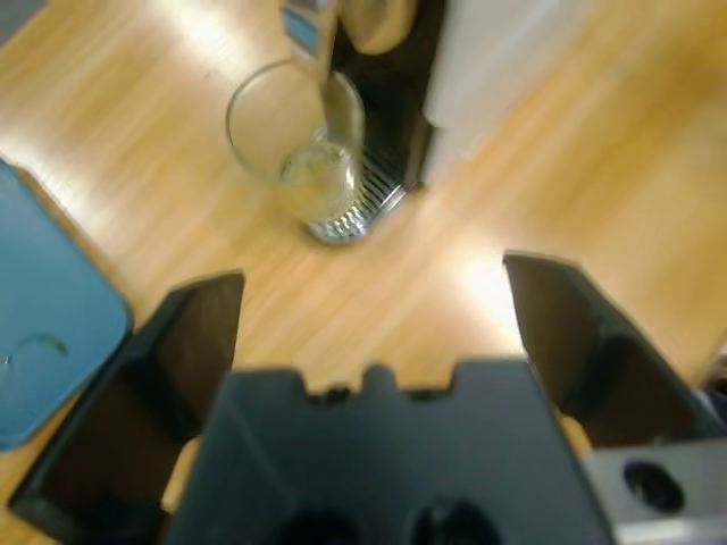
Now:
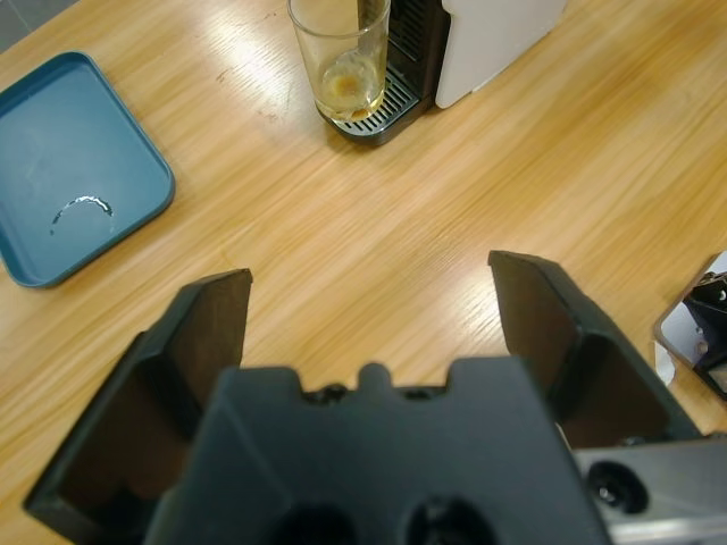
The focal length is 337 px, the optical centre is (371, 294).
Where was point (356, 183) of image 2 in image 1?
[339, 286]
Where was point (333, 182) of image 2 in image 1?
[313, 288]
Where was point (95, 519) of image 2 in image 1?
on the gripper
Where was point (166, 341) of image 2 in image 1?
on the gripper
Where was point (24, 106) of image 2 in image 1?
out of view
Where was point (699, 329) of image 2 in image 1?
[721, 419]
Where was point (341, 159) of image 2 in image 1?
[319, 258]
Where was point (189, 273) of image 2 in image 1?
hidden
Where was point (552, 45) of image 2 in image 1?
[551, 83]
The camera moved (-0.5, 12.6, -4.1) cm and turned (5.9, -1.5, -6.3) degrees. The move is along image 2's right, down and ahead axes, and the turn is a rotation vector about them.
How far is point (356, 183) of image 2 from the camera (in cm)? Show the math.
Same point in image 1: (339, 286)
Lens distortion: small
Corrected for the turn = (339, 286) rotated by (-5.9, 1.5, 6.3) degrees = (347, 318)
Disparity in y = 318 - 183 = 135 px
Pixels from centre = 318 - 294 = 24 px
Depth = (focal length · move down - pixels from centre · move ahead) / disparity = (337 · 12.6 - 24 · (-4.1)) / 135 = (4246.2 - (-98.4)) / 135 = 4344.6 / 135 = 32.2 cm
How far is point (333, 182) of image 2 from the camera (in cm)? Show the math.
Same point in image 1: (313, 288)
Lens distortion: small
Corrected for the turn = (313, 288) rotated by (-5.9, 1.5, 6.3) degrees = (321, 317)
Disparity in y = 317 - 182 = 135 px
Pixels from centre = 317 - 294 = 23 px
Depth = (focal length · move down - pixels from centre · move ahead) / disparity = (337 · 12.6 - 23 · (-4.1)) / 135 = (4246.2 - (-94.3)) / 135 = 4340.5 / 135 = 32.2 cm
